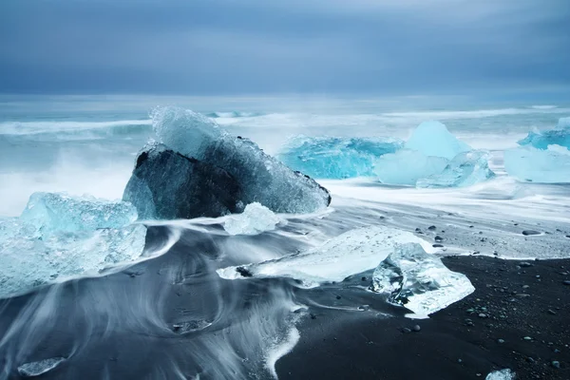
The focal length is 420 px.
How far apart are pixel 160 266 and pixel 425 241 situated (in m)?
2.09

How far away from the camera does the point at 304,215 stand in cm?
464

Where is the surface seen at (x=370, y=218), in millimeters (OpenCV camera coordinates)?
(937, 316, 4574)

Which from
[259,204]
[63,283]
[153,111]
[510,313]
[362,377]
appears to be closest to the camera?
[362,377]

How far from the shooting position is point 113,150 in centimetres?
1116

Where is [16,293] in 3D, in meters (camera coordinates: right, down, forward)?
(-1.66, 0.64, 2.59)

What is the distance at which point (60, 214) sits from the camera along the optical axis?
3.87 m

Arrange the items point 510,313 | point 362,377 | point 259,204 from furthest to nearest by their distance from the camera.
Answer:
point 259,204
point 510,313
point 362,377

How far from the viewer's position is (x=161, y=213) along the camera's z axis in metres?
4.51

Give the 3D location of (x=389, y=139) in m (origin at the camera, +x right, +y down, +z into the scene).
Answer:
(2.23, -1.09, 8.98)

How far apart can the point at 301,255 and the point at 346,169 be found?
476cm

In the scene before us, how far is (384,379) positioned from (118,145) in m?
12.7

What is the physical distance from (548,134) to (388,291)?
9.97 metres

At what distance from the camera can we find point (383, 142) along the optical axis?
8773 mm

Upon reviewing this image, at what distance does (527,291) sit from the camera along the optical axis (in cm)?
245

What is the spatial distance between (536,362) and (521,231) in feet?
7.91

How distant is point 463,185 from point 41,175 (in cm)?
778

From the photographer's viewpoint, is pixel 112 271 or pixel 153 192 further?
pixel 153 192

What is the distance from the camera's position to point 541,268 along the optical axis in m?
2.82

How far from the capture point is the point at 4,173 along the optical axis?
26.7ft

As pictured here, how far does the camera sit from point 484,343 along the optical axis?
1901 mm

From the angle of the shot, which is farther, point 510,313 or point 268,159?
point 268,159

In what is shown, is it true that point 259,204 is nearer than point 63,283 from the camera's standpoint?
No
